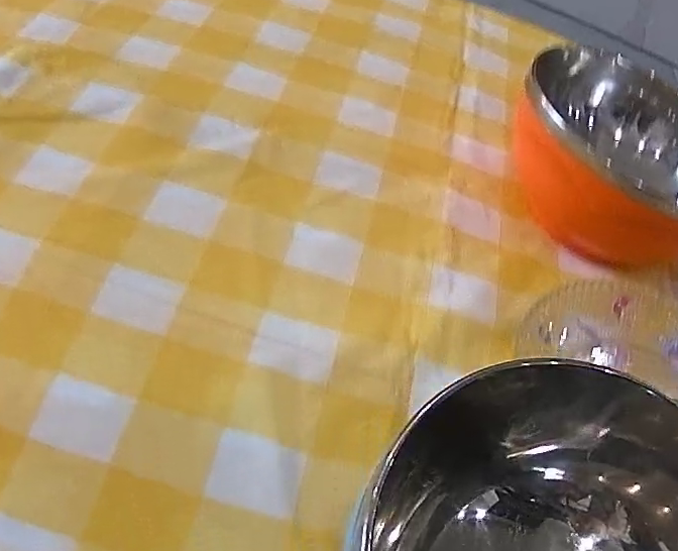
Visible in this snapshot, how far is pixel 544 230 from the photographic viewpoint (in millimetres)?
366

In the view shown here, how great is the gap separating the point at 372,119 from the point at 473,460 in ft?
0.834

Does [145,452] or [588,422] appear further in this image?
[145,452]

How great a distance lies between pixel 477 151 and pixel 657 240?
11.6 cm

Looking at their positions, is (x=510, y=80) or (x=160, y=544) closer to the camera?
(x=160, y=544)

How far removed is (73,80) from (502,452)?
28.8 cm

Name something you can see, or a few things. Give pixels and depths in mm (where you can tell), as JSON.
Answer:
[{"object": "orange steel-lined bowl", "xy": [617, 186], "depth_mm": 298}, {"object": "clear patterned glass plate", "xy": [607, 337]}]

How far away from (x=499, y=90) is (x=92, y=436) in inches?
12.87

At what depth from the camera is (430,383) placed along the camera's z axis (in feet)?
0.925

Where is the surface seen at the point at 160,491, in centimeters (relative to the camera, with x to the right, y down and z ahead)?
(-5.7, 6.7, 22.6)

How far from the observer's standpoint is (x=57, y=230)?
28.8 centimetres

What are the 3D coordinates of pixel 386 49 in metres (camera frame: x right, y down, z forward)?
(0.028, -0.138, 0.445)

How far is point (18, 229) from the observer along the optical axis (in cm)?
28.3

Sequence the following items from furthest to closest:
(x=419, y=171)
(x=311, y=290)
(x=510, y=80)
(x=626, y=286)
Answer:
1. (x=510, y=80)
2. (x=419, y=171)
3. (x=626, y=286)
4. (x=311, y=290)

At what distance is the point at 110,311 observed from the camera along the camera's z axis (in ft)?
0.880

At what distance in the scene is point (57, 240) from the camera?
0.932ft

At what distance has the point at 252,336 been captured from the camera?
27.7 centimetres

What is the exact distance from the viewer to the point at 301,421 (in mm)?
257
